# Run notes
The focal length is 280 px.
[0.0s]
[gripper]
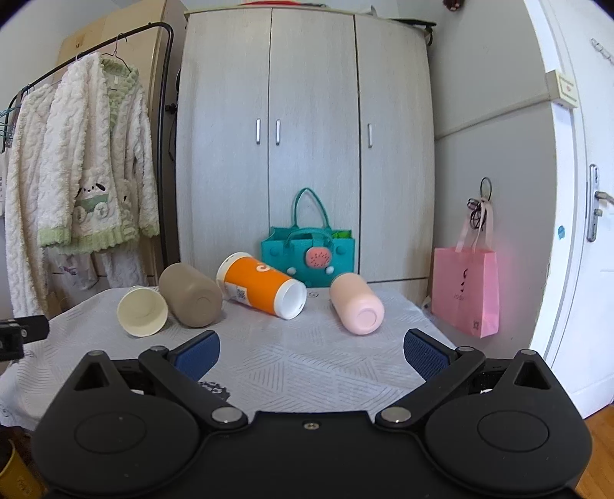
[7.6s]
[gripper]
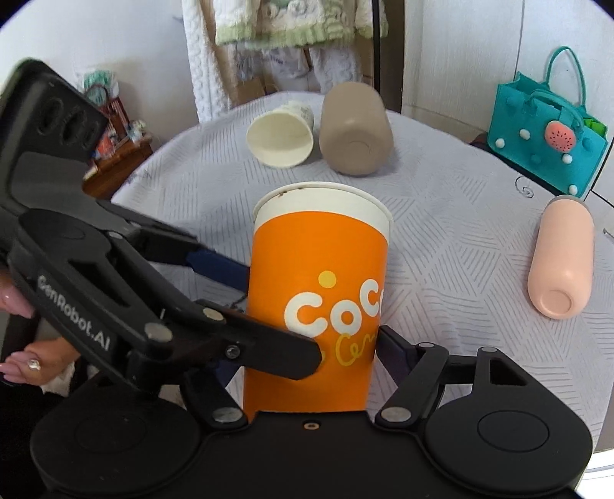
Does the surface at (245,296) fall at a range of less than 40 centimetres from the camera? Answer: yes
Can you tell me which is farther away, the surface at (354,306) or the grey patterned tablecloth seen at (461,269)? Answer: the grey patterned tablecloth seen at (461,269)
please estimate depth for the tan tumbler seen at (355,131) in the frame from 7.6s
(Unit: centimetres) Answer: 23.3 centimetres
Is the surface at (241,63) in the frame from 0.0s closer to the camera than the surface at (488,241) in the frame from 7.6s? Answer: no
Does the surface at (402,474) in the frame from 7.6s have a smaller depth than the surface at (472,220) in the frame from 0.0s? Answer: yes
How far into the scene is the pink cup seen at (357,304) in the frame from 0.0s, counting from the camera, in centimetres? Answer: 35.2 centimetres
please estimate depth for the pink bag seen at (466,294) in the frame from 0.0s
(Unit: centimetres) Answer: 79.5 centimetres
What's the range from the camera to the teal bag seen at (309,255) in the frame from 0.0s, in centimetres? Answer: 84.3 centimetres
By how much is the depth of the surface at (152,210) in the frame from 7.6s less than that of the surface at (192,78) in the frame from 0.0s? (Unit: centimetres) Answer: 53.8 centimetres
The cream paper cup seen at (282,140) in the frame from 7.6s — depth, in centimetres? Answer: 28.8 centimetres
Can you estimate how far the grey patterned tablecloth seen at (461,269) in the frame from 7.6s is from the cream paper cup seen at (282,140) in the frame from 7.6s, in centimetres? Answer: 22.1 centimetres
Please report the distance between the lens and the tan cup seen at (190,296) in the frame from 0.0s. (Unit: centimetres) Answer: 34.8 centimetres
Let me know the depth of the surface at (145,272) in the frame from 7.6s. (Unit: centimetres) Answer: 8.3 centimetres
